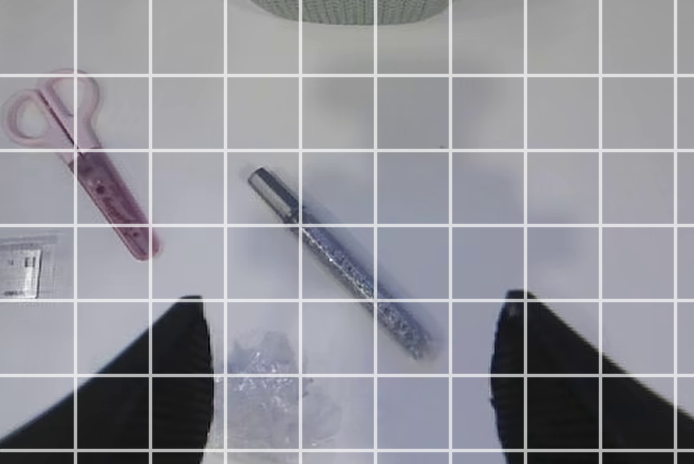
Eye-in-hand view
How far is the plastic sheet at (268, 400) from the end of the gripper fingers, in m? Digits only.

0.220

